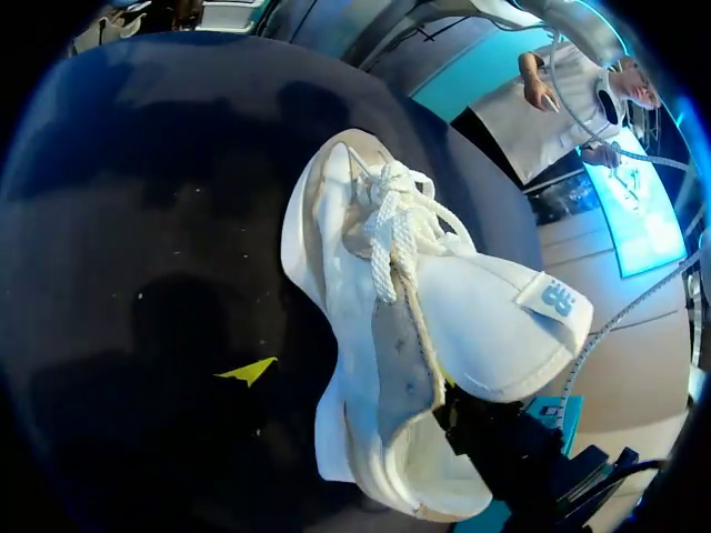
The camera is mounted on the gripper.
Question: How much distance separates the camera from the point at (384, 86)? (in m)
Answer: Around 0.314 metres

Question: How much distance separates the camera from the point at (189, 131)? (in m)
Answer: Around 0.138 metres

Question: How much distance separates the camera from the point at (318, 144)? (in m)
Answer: Around 0.206 metres

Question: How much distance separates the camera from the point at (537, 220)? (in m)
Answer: Around 1.567 metres

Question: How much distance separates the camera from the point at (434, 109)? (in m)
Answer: Around 1.905 metres

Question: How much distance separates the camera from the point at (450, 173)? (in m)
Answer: Around 0.336 metres

